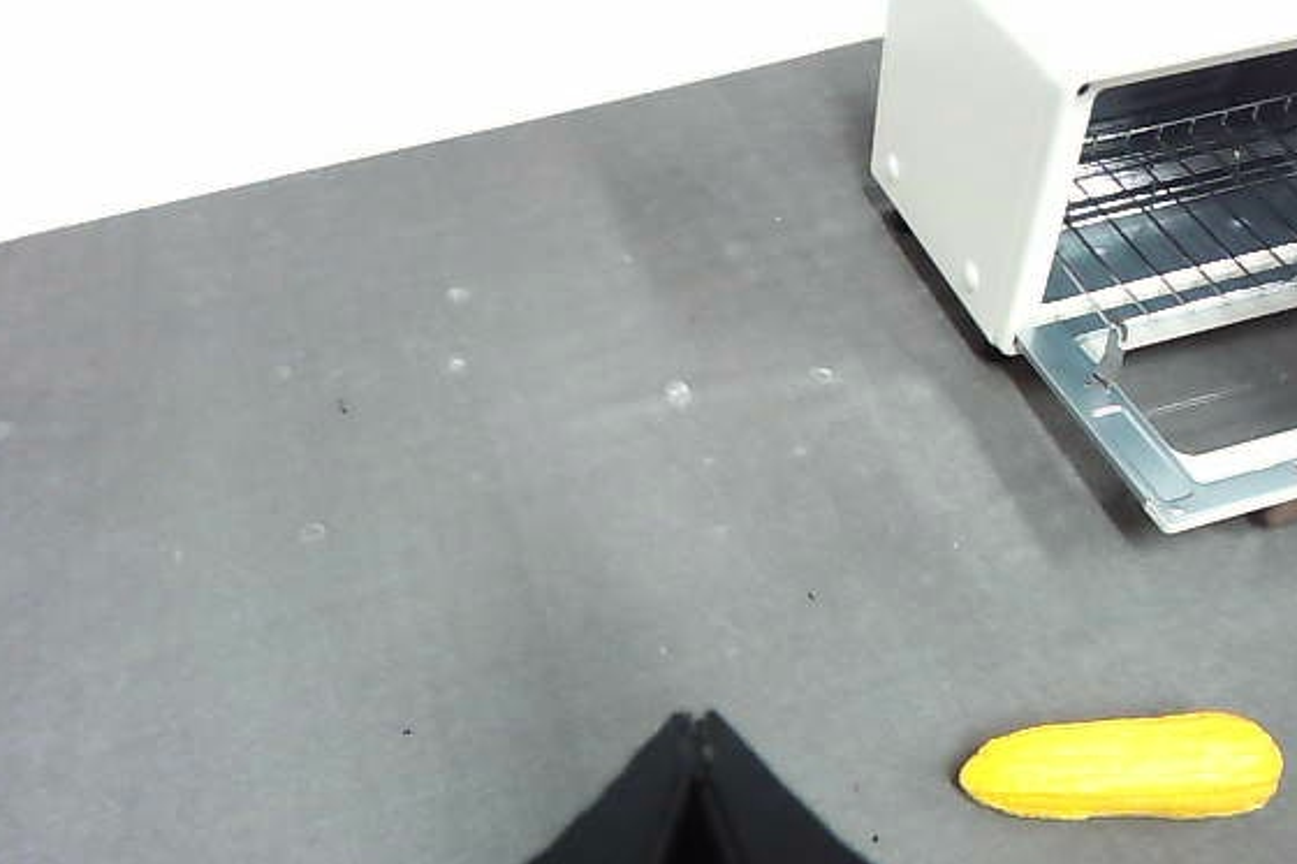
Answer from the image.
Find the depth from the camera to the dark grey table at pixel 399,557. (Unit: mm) ~590 millimetres
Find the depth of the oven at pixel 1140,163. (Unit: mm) ~739 millimetres
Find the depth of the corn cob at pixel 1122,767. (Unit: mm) ~452 millimetres
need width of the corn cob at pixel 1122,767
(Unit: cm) ~4.4 centimetres
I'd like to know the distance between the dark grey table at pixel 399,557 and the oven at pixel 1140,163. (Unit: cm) ~56.9 centimetres
